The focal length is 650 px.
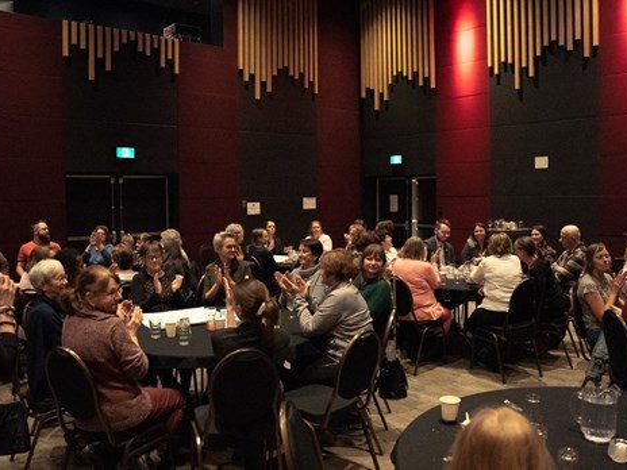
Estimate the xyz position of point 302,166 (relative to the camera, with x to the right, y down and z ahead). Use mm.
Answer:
(-216, -1284, 12182)

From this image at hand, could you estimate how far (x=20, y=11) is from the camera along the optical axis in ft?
37.3

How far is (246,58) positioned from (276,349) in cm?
862

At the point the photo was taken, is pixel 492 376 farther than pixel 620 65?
No

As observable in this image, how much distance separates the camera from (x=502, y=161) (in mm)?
10701

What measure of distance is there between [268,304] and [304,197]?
871cm

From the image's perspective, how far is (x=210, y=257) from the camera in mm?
8723

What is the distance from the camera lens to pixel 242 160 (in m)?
11.4

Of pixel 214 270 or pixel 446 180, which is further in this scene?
pixel 446 180

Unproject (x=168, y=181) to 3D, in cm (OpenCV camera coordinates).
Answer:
(-245, -90, 1092)

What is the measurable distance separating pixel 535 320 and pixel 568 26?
5.55 meters

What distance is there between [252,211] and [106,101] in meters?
3.09

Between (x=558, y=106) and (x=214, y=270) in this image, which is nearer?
(x=214, y=270)

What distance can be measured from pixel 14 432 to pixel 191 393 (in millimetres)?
2698

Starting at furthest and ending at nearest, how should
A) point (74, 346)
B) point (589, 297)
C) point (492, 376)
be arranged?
point (492, 376) → point (589, 297) → point (74, 346)

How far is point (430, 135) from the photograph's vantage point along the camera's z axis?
38.5 feet

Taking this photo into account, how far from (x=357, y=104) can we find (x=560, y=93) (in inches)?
164

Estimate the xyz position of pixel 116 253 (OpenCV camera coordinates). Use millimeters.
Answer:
(-1993, 185, 6579)

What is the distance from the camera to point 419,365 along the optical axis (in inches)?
260

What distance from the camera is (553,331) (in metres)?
6.47

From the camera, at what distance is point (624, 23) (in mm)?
9096

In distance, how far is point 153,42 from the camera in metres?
10.3

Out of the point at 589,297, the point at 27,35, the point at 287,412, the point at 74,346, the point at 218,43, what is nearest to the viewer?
the point at 287,412
